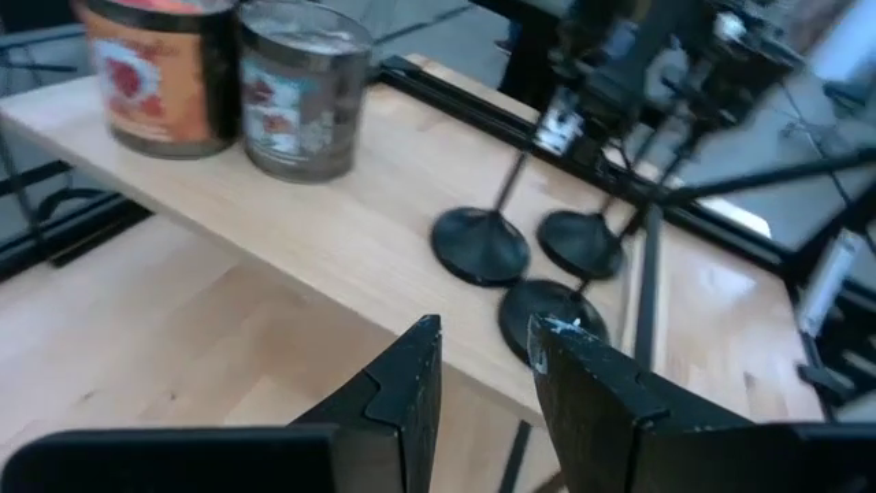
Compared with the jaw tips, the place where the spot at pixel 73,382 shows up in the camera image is lower.
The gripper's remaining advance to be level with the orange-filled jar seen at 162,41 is 15.1 centimetres.
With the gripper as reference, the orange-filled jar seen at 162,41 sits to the left.
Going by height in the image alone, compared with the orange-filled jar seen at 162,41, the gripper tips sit lower.
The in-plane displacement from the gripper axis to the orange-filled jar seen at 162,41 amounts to 15.4 centimetres left and 7.9 centimetres up.
